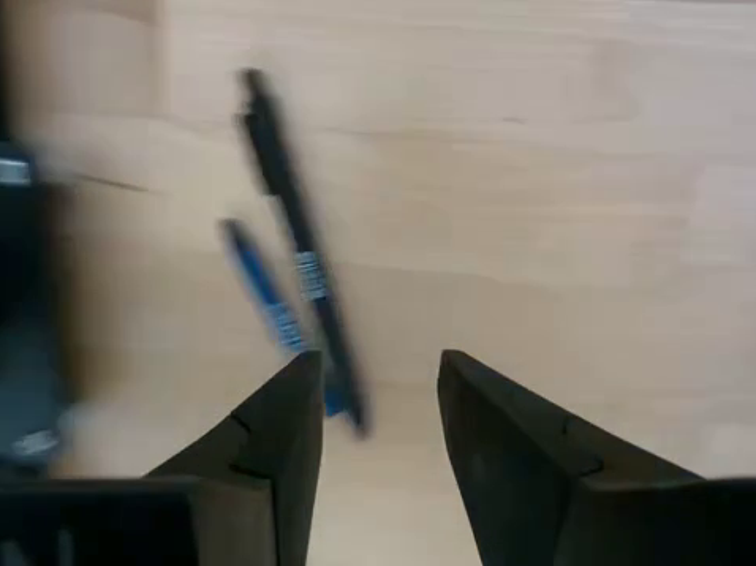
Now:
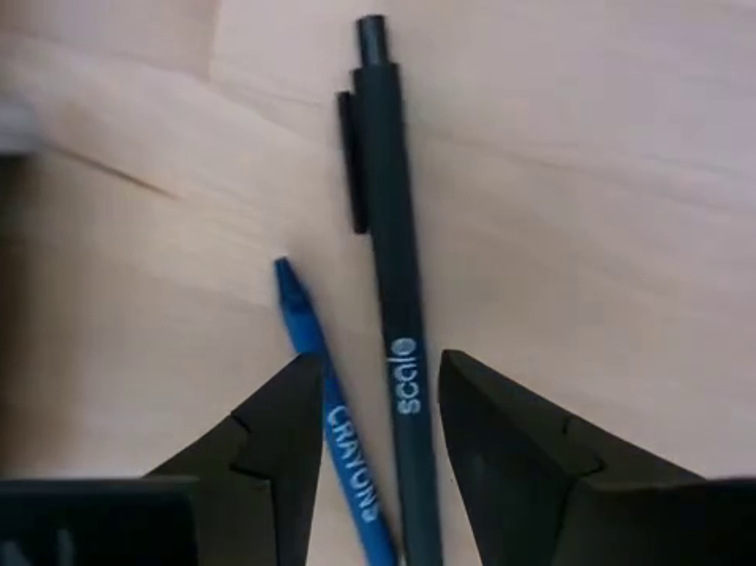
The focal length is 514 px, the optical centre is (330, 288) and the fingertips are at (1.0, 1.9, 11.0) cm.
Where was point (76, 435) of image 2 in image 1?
[127, 358]
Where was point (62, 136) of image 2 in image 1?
[85, 168]
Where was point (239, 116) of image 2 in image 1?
[189, 137]
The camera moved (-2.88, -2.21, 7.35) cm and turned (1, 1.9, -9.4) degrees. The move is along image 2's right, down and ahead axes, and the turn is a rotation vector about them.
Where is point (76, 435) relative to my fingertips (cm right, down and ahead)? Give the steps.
Same point in image 1: (127, 358)
Lens distortion: small
Corrected for the turn = (127, 358) rotated by (-1, -1.9, 9.4) degrees = (97, 332)
Shift in y = 332 − 435 = -103 px
Pixels from centre = 332 − 288 = 44 px
Depth = (focal length × move down − pixels from centre × move ahead) ÷ shift = (514 × (-2.21) − 44 × 7.35) ÷ (-103) = (-1135.94 − 323.4) ÷ (-103) = -1459.34 ÷ (-103) = 14.2 cm
Right of the camera = (x − centre x) × depth ÷ focal length = (76 − 330) × 14.2 ÷ 514 = -7.0 cm
Down from the camera = (y − centre y) × depth ÷ focal length = (435 − 288) × 14.2 ÷ 514 = 4.1 cm
Offset = (right, down, depth) − fingertips = (-7.0, 4.1, 14.2) − (1.0, 1.9, 11.0) = (-8.0, 2.2, 3.2) cm
Would closing now pinch that exact spot? no
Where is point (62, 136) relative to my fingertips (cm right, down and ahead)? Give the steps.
Same point in image 1: (85, 168)
Lens distortion: small
Corrected for the turn = (85, 168) rotated by (-1, -1.9, 9.4) degrees = (88, 135)
Shift in x = 88 − 62 = 26 px
Pixels from centre = 88 − 330 = -242 px
Depth = (focal length × move right − pixels from centre × move ahead) ÷ shift = (514 × (-2.88) − (-242) × 7.35) ÷ 26 = (-1480.32 − (-1778.7)) ÷ 26 = 298.38 ÷ 26 = 11.5 cm
Right of the camera = (x − centre x) × depth ÷ focal length = (62 − 330) × 11.5 ÷ 514 = -6.0 cm
Down from the camera = (y − centre y) × depth ÷ focal length = (136 − 288) × 11.5 ÷ 514 = -3.4 cm
Offset = (right, down, depth) − fingertips = (-6.0, -3.4, 11.5) − (1.0, 1.9, 11.0) = (-7.0, -5.3, 0.5) cm
Would closing now pinch that exact spot? no
